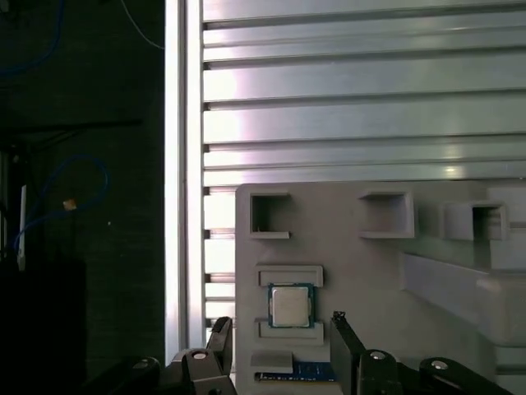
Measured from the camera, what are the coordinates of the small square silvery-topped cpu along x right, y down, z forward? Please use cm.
(2.3, 8.2, 26.9)
